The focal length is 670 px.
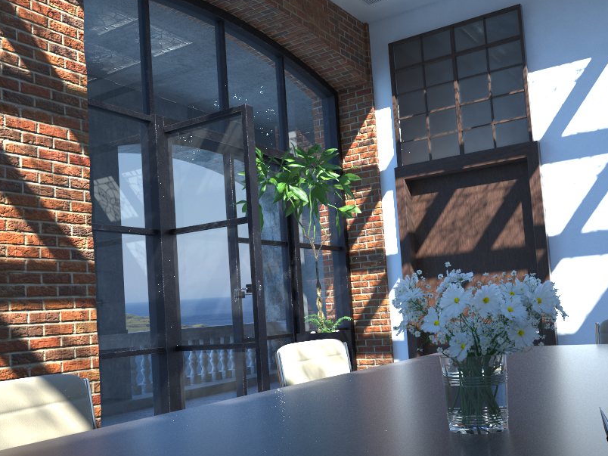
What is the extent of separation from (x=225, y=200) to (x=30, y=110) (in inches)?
56.9

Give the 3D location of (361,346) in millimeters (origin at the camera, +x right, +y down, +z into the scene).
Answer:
(585, 1217, 6808)

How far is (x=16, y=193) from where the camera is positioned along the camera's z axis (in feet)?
11.1

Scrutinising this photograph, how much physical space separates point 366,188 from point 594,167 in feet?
7.16

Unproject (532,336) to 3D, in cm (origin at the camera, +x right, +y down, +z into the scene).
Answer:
(40, 19, 115)

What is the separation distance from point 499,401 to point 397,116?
19.1ft

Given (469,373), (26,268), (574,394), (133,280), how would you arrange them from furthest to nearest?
(133,280)
(26,268)
(574,394)
(469,373)

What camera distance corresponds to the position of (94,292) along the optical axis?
370 cm

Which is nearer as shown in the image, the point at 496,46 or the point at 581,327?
the point at 581,327

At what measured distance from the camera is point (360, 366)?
680cm

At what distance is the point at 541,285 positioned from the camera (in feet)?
3.67

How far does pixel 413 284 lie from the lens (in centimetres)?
131

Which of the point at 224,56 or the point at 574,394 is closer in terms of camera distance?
the point at 574,394

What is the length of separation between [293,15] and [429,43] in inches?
59.7

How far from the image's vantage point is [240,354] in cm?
443

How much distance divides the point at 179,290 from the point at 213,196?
0.72m

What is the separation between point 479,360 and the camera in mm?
1182

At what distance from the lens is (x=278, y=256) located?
19.8ft

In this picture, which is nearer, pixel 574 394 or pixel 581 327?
pixel 574 394

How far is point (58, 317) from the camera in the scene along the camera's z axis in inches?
137

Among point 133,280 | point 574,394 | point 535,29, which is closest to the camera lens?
point 574,394

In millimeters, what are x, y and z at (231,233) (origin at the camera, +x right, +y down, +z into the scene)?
(-494, 37, 4543)

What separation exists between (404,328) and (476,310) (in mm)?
152
